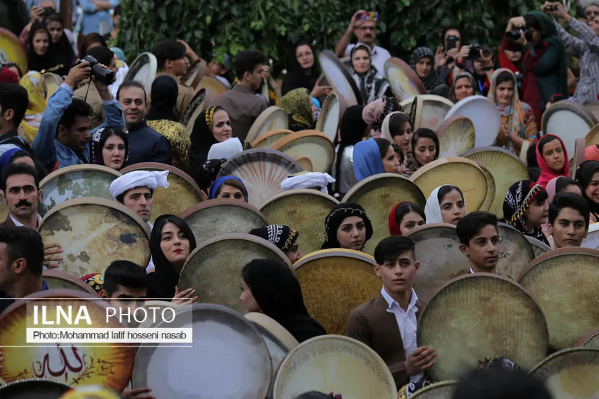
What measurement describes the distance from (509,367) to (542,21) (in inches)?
493

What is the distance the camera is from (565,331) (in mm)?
10375

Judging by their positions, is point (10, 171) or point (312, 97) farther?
point (312, 97)

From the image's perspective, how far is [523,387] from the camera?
470 centimetres

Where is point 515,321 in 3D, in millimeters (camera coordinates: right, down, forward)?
(906, 515, 9406)

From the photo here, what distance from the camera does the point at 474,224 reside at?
429 inches

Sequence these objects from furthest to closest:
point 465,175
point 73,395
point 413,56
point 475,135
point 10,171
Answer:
point 413,56 → point 475,135 → point 465,175 → point 10,171 → point 73,395

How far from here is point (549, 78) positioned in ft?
69.7

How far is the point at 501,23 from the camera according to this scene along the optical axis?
79.7 ft

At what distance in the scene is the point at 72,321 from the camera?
812 centimetres

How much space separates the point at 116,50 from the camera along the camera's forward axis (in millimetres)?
22500

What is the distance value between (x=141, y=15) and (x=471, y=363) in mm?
14491

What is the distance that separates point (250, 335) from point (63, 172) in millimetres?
4079

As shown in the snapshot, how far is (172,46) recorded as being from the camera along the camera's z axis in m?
18.3

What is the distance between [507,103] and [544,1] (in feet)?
17.4

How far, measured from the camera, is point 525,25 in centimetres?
2095

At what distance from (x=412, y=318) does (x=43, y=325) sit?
2344mm

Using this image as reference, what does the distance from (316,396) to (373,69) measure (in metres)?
13.8

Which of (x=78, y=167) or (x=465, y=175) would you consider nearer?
(x=78, y=167)

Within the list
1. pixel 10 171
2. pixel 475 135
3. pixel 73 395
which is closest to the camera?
pixel 73 395

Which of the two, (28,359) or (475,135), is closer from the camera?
(28,359)

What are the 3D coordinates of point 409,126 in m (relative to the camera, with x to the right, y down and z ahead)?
(0.80, -0.53, 16.37)

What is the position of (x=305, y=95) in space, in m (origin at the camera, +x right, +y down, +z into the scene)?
(0.05, -0.89, 19.17)
